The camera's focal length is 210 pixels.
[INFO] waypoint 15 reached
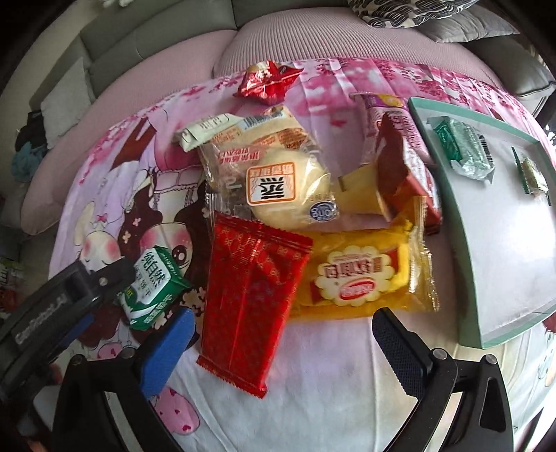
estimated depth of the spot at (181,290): 16.1cm
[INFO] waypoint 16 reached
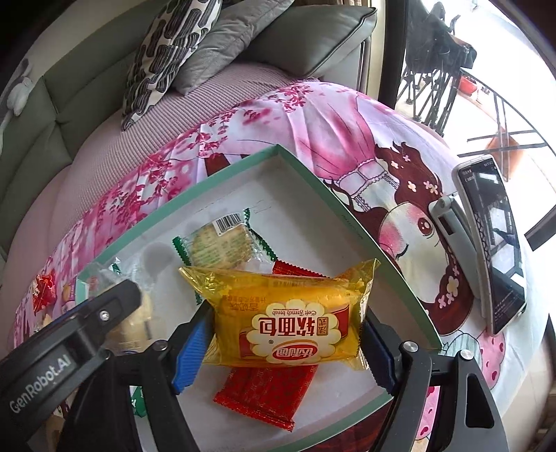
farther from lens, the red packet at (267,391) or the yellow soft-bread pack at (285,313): The red packet
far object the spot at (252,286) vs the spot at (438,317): The spot at (438,317)
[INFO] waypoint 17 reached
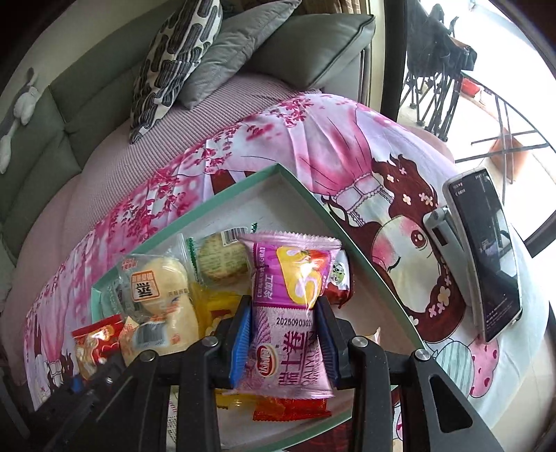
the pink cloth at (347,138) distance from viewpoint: 25.1cm
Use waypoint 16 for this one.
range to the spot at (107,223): 23.3cm
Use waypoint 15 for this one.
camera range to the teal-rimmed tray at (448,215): 12.6cm
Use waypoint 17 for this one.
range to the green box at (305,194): 19.4cm
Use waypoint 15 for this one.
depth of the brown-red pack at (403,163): 9.7cm
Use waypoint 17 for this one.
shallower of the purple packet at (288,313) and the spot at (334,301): The purple packet at (288,313)
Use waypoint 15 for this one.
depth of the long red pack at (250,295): 11.4cm
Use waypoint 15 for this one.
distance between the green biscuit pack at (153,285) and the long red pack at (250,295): 8.9cm
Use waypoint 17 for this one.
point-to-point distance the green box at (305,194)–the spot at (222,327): 14.4cm
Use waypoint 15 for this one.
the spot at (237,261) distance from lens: 11.6cm
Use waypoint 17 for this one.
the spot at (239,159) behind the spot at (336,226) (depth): 9.8cm
